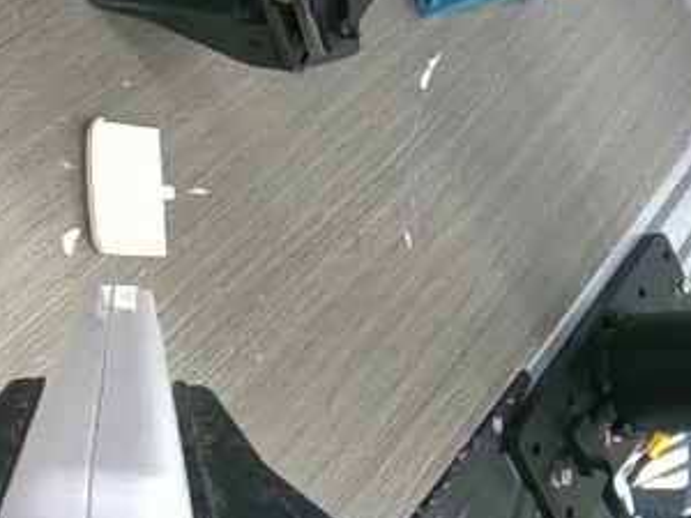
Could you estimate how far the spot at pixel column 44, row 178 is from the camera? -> Maybe 33.8 cm.
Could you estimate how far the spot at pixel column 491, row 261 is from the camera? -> Maybe 52.5 cm.
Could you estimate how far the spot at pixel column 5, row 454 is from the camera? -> Maybe 10.2 cm.
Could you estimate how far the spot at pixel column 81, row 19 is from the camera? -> Maybe 36.0 cm.
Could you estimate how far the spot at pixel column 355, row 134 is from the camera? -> Maybe 46.4 cm.
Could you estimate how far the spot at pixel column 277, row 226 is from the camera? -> Maybe 41.9 cm.
